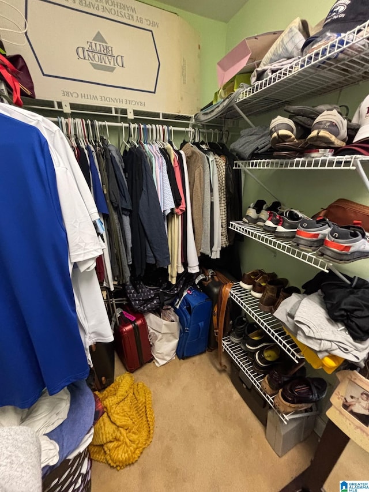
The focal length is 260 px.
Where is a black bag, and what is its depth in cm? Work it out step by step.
Position in the image: (155, 294)
Endpoints: (129, 300), (192, 283)
Apparent span = √((192 - 129)² + (300 - 283)²) = 65 px
Real span ≈ 45.1 cm
Depth = focal length · real span / apparent span = 260 · 45.1 / 65 = 180.4 cm
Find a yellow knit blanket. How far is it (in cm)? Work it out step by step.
Position in the image: (123, 423)
Endpoints: (112, 466), (132, 376)
Apparent span = √((132 - 112)² + (466 - 376)²) = 92 px
Real span ≈ 49.8 cm
Depth = focal length · real span / apparent span = 260 · 49.8 / 92 = 140.7 cm
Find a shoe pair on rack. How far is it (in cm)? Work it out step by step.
Position in the image: (319, 132)
Endpoints: (270, 135), (346, 127)
Apparent span = √((346 - 270)² + (135 - 127)²) = 76 px
Real span ≈ 28.8 cm
Depth = focal length · real span / apparent span = 260 · 28.8 / 76 = 98.5 cm
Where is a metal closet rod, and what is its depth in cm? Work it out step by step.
Position in the image: (153, 124)
Endpoints: (49, 117), (218, 130)
Apparent span = √((218 - 49)² + (130 - 117)²) = 169 px
Real span ≈ 108.5 cm
Depth = focal length · real span / apparent span = 260 · 108.5 / 169 = 166.9 cm
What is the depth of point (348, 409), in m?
1.016
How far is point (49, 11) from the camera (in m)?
1.371
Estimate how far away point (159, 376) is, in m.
1.766
